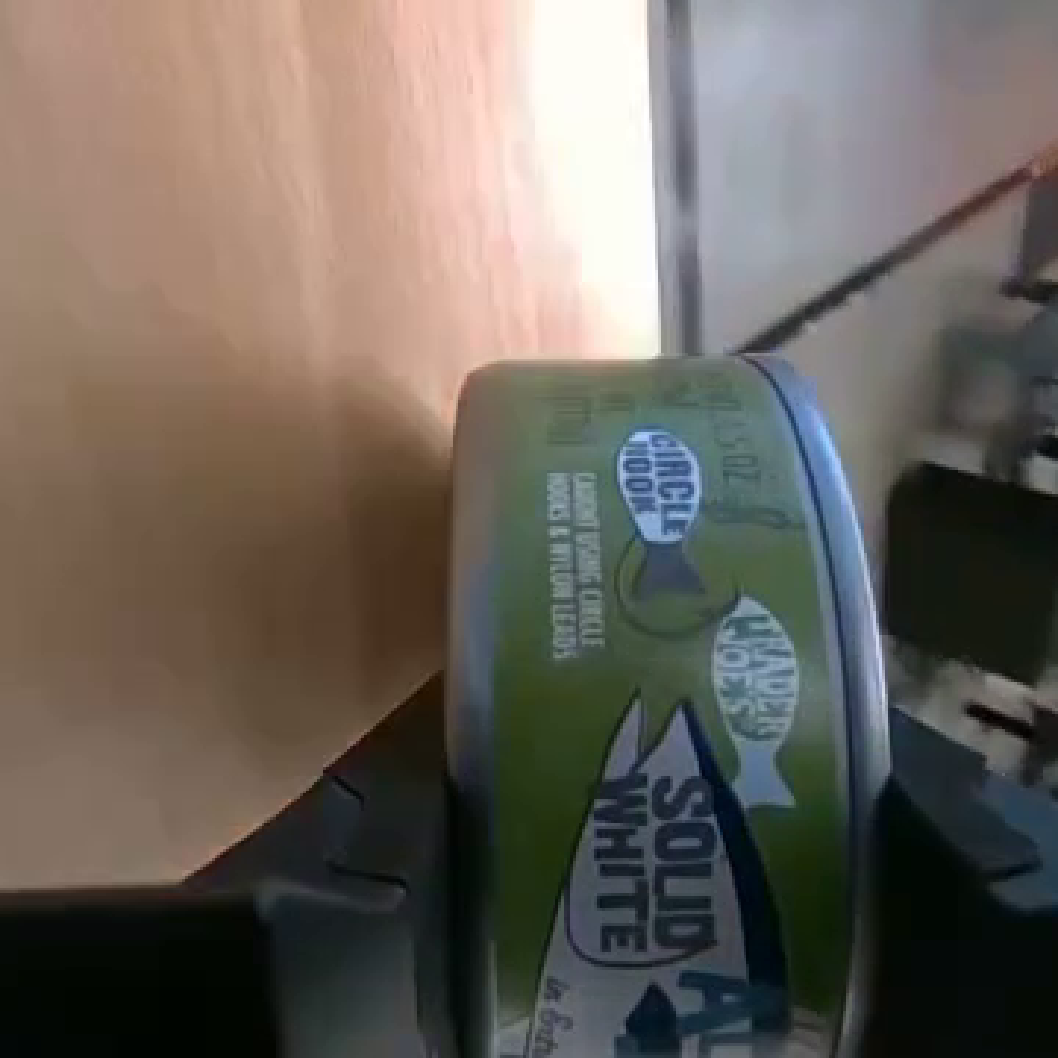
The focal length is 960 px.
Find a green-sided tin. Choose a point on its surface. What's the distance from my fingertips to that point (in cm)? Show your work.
Where the fingertips would meet: at (645, 691), depth ≈ 10.9 cm
Green-sided tin: at (668, 730), depth ≈ 7.4 cm
Forward = object depth - fingertip depth = 7.4 - 10.9 = -3.5 cm
Right of the fingertips ≈ -0.2 cm
Down from the fingertips ≈ -0.3 cm
Distance = sqrt(forward^2 + right^2 + down^2) = sqrt((-3.5)^2 + (-0.2)^2 + (-0.3)^2) = 3.5 cm
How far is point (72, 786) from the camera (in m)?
0.11
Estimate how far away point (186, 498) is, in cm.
11.3
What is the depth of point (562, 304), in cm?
15.3
